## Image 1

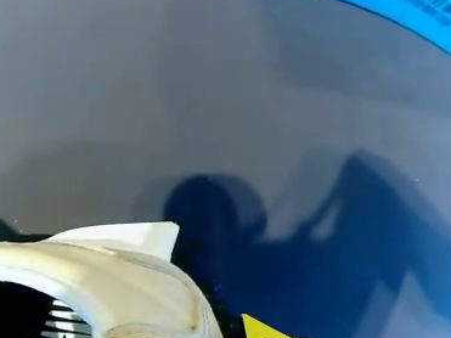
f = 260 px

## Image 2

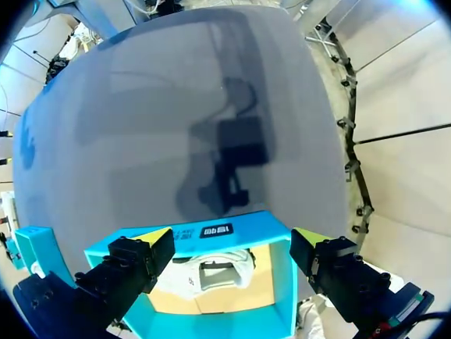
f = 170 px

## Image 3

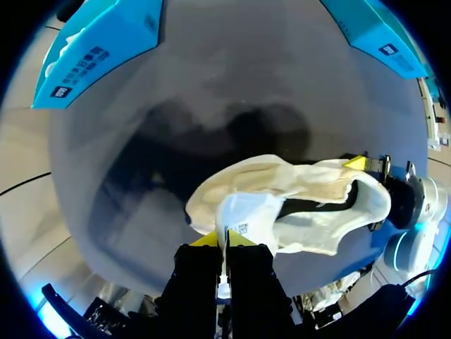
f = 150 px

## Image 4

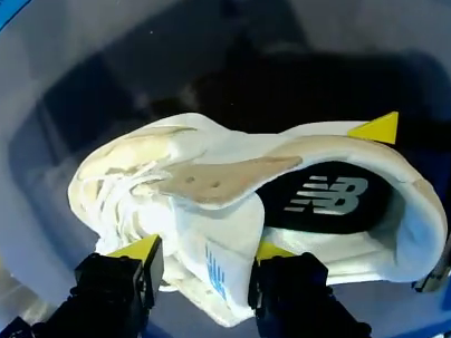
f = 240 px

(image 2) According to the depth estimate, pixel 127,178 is 34 cm from the camera.
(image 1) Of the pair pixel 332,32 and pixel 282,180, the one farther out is pixel 332,32.
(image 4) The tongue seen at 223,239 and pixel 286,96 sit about 13 cm from each other.
